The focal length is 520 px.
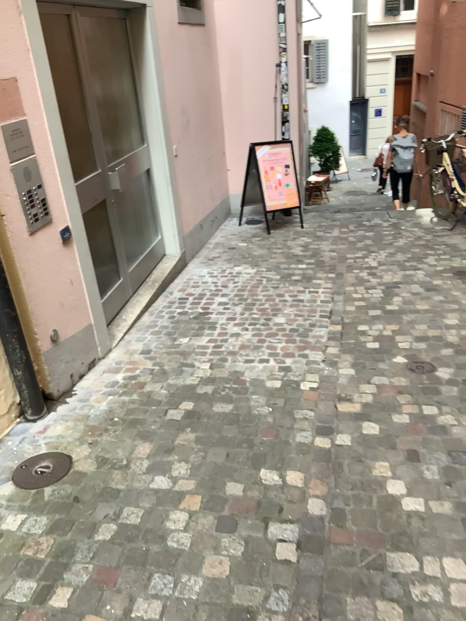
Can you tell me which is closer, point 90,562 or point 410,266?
point 90,562

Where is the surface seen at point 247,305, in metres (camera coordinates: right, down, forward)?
(0.13, 0.02, 4.38)

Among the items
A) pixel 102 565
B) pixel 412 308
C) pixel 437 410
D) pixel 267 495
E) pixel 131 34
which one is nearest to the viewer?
pixel 102 565

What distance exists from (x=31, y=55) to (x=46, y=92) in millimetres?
223

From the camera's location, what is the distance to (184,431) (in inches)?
103

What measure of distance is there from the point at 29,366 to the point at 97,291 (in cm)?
122

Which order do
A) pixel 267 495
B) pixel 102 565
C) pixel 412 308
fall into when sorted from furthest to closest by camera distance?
pixel 412 308, pixel 267 495, pixel 102 565

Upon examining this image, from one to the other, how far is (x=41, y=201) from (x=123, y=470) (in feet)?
4.99

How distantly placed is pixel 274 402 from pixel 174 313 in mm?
1674

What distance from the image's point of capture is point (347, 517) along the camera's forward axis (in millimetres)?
2006

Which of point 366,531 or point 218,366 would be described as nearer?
point 366,531

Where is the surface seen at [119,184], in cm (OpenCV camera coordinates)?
(-95, -101, 439)

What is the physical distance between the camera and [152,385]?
3121mm

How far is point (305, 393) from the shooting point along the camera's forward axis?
2941 mm

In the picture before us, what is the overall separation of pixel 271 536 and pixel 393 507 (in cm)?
50

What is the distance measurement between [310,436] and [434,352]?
1.25 m

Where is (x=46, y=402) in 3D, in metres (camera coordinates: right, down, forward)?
(-1.04, 0.55, 2.90)

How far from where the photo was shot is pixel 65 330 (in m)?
3.13

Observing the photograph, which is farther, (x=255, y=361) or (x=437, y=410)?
(x=255, y=361)

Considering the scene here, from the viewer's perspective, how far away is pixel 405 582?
1.73 meters

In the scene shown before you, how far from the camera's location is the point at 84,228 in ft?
12.2

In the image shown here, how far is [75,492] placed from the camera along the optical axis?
2197 millimetres

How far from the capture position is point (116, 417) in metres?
2.78
